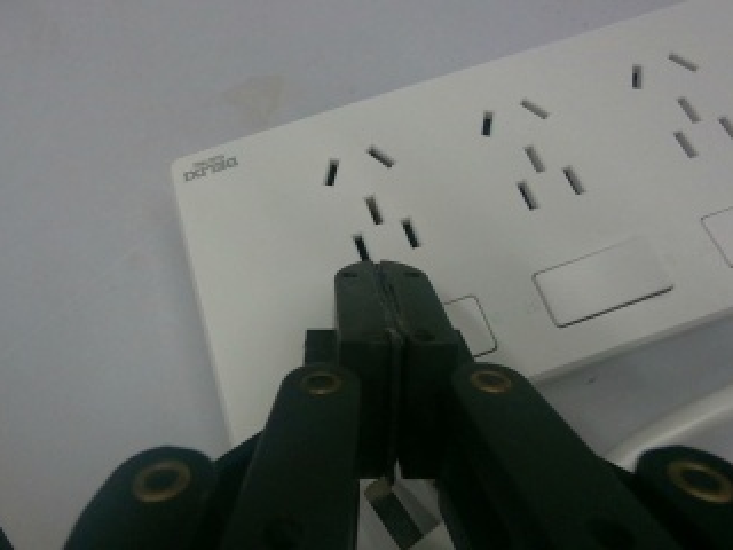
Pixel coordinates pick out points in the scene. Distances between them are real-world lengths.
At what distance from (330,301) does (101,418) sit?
77mm

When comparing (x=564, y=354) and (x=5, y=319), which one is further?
(x=5, y=319)

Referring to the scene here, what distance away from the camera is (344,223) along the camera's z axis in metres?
0.128

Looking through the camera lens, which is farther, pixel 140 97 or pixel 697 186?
pixel 140 97

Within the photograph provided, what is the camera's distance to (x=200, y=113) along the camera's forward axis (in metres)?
0.170

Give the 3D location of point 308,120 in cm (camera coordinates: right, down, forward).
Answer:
(-1.7, -4.3, 13.9)

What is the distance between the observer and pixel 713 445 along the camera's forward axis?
0.133 m

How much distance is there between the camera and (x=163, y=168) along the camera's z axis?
0.163 metres

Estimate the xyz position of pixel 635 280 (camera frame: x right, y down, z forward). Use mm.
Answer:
(63, 1, 122)

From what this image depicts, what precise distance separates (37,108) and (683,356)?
0.732 feet

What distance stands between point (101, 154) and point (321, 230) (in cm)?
9.3

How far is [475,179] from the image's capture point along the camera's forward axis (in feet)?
0.431

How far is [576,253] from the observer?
0.407 feet

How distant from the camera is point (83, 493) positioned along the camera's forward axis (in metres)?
0.130

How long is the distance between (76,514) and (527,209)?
0.144 m

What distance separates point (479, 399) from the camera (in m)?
0.068

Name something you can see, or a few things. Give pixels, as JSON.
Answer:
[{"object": "white cable", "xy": [731, 402]}]

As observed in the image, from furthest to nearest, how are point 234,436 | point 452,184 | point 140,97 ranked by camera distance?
point 140,97 → point 452,184 → point 234,436
